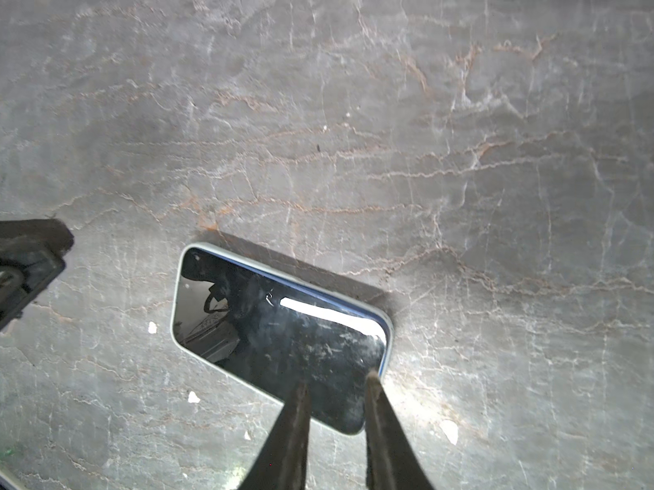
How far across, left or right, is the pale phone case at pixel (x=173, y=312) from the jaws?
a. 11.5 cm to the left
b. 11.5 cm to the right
a.
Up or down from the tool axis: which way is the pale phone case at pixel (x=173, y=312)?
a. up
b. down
b.
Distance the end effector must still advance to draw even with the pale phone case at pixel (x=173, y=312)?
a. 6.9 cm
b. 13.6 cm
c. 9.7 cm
c.
